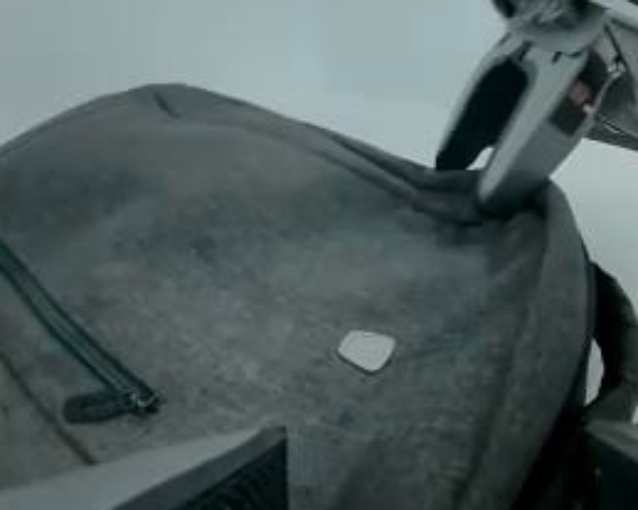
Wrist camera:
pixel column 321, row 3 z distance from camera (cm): 58.2
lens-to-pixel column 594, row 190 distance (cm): 26.8
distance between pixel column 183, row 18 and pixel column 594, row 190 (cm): 53.6
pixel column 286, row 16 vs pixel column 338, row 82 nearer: pixel column 286, row 16
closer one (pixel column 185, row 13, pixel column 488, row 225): pixel column 488, row 225
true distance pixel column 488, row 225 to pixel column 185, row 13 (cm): 49.1
